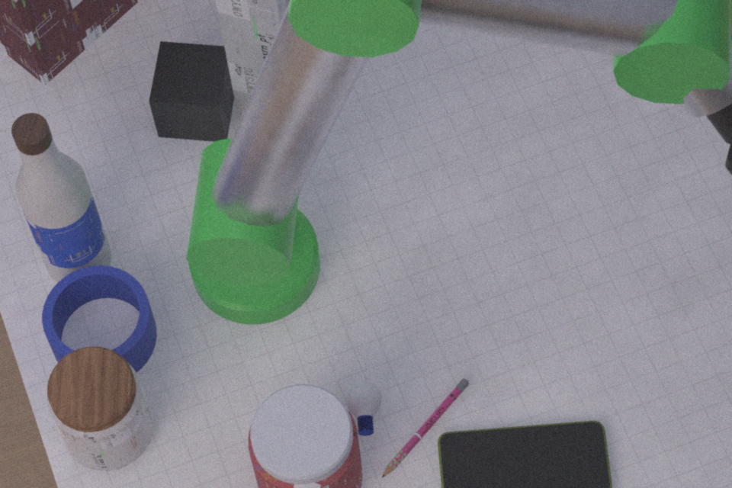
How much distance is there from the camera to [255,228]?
167.9 cm

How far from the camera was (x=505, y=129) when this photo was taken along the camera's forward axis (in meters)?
1.881

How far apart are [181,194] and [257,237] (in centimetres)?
20.8

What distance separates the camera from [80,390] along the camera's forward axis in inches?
65.77

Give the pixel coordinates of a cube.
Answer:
[191, 92]

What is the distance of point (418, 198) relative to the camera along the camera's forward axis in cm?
185.2

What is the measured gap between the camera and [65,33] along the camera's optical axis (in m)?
1.894

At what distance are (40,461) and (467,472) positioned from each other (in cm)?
116.2

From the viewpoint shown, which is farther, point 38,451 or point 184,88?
point 38,451

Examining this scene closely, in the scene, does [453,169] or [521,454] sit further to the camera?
[453,169]

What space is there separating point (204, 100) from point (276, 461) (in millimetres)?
376

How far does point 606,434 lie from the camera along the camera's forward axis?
1740 millimetres

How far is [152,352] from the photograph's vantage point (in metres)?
1.791

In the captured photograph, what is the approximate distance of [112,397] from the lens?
1.666 meters

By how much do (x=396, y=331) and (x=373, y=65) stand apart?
27.7 centimetres

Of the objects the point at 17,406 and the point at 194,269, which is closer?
the point at 194,269

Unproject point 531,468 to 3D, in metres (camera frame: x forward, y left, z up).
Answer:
(1.720, -0.140, -0.190)

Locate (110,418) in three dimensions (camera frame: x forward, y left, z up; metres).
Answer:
(1.659, 0.208, -0.142)
